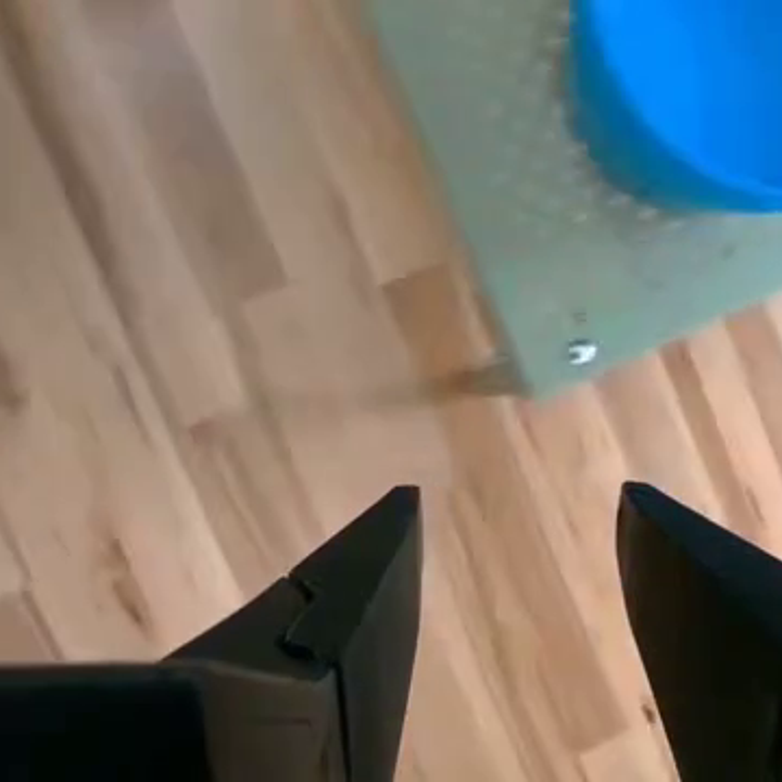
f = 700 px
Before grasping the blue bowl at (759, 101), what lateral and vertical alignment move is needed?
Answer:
Needs 9.9 cm to the right and 6.5 cm up to point at the blue bowl at (759, 101).
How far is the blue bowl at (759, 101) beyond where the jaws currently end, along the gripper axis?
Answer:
18.0 cm along the approach axis.
